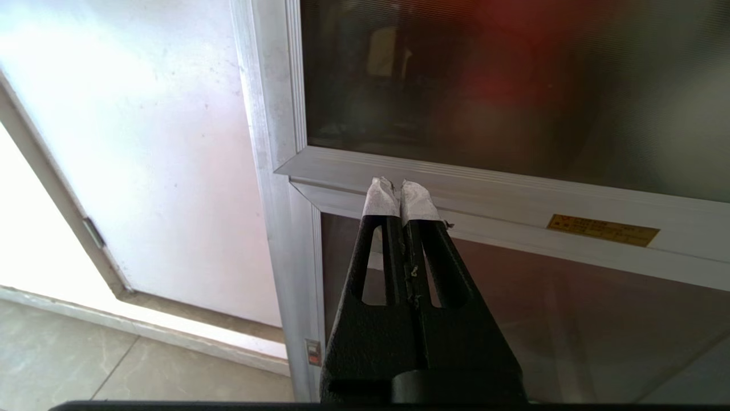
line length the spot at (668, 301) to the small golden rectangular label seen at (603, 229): 5 inches
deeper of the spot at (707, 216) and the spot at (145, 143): the spot at (145, 143)
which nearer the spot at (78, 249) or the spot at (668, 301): the spot at (668, 301)
